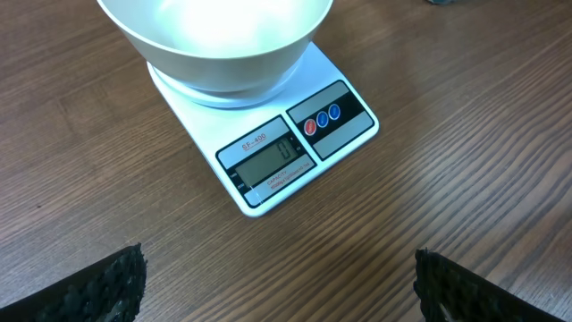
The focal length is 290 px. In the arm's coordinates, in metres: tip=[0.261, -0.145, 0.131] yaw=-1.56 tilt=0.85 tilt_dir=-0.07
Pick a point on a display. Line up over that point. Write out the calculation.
Display: at (261, 165)
Going straight down, the gripper lands at: (268, 274)
Gap right in the image ≈ -0.008 m
Gap up in the image ≈ 0.083 m
Image right, in the arm's axes = (cos(yaw), sin(yaw)) = (cos(-1.56), sin(-1.56)) = (0.011, -1.000)
Image up, in the arm's axes = (-sin(yaw), cos(yaw)) = (1.000, 0.011)
Move = gap right * image right + gap up * image up = -0.008 * (0.011, -1.000) + 0.083 * (1.000, 0.011) = (0.083, 0.009) m
Target = tip + move = (0.261, -0.145) + (0.083, 0.009) = (0.344, -0.136) m
Length of the move = sqrt(0.083^2 + 0.009^2) = 0.083 m
Lined up to begin with (within 0.02 m)? 0.083 >= 0.02, so no
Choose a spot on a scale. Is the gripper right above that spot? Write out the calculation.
Scale: at (271, 143)
Going straight down, the gripper lands at: (268, 274)
Gap right in the image ≈ -0.001 m
Gap up in the image ≈ 0.103 m
Image right, in the arm's axes = (cos(yaw), sin(yaw)) = (cos(-1.56), sin(-1.56)) = (0.011, -1.000)
Image up, in the arm's axes = (-sin(yaw), cos(yaw)) = (1.000, 0.011)
Move = gap right * image right + gap up * image up = -0.001 * (0.011, -1.000) + 0.103 * (1.000, 0.011) = (0.103, 0.002) m
Target = tip + move = (0.261, -0.145) + (0.103, 0.002) = (0.364, -0.143) m
Length of the move = sqrt(0.103^2 + 0.002^2) = 0.103 m
Lined up (within 0.02 m)? 0.103 >= 0.02, so no
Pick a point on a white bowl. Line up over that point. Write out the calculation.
White bowl: at (225, 45)
Going straight down, the gripper lands at: (268, 274)
Gap right in the image ≈ -0.045 m
Gap up in the image ≈ 0.188 m
Image right, in the arm's axes = (cos(yaw), sin(yaw)) = (cos(-1.56), sin(-1.56)) = (0.011, -1.000)
Image up, in the arm's axes = (-sin(yaw), cos(yaw)) = (1.000, 0.011)
Move = gap right * image right + gap up * image up = -0.045 * (0.011, -1.000) + 0.188 * (1.000, 0.011) = (0.188, 0.047) m
Target = tip + move = (0.261, -0.145) + (0.188, 0.047) = (0.449, -0.098) m
Length of the move = sqrt(0.188^2 + 0.047^2) = 0.194 m
Lined up to begin with (within 0.02 m)? 0.194 >= 0.02, so no
